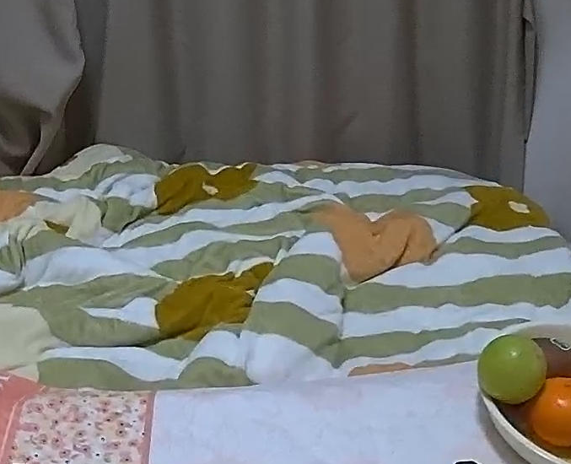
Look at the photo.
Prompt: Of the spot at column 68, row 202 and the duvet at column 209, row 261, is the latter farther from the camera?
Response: No.

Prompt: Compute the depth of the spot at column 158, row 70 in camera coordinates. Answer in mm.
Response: About 1479mm from the camera.

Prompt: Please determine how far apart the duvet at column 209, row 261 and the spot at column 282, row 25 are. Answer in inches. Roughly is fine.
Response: I get 28in.

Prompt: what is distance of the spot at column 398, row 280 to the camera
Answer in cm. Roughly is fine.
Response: It's about 104cm away.

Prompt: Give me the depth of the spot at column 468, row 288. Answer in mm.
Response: It's about 1004mm away.

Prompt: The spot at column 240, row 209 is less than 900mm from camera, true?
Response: No.

